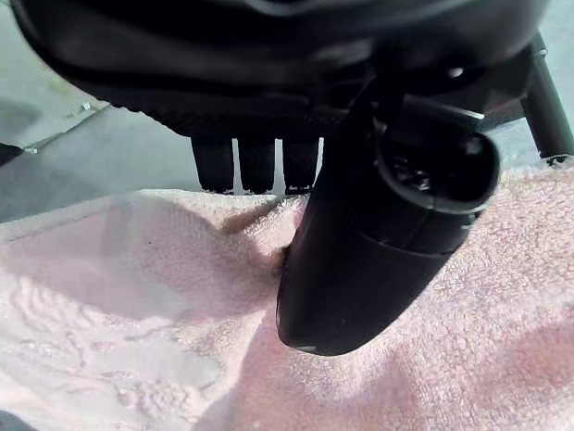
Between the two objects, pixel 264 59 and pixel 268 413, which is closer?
pixel 264 59

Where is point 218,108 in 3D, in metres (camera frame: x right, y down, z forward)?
(-0.015, -0.023, 0.063)

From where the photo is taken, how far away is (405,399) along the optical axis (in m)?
0.097

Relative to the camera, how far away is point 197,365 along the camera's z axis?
123 millimetres

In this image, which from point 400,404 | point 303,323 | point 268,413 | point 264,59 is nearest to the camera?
point 264,59

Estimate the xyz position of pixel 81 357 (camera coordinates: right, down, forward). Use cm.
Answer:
(-9.8, 6.8, 13.5)

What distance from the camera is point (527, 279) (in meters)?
0.083

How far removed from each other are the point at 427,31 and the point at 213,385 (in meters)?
0.142

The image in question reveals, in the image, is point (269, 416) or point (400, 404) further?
point (269, 416)

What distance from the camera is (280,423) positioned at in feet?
0.381

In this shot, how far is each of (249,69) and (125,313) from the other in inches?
4.88

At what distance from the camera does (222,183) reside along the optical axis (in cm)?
9.8

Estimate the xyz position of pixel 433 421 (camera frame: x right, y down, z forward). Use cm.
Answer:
(5.1, 7.2, 9.2)

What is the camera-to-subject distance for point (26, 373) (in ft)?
0.450

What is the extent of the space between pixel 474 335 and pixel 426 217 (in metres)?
0.069

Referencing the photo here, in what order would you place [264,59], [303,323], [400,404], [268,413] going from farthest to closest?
[268,413] > [400,404] > [303,323] > [264,59]

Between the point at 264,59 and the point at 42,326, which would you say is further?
the point at 42,326

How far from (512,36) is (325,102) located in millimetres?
32

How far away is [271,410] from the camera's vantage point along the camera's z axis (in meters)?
0.117

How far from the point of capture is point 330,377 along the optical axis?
107 millimetres

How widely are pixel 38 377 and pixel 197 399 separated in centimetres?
8.1

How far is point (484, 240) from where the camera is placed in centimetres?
8.5
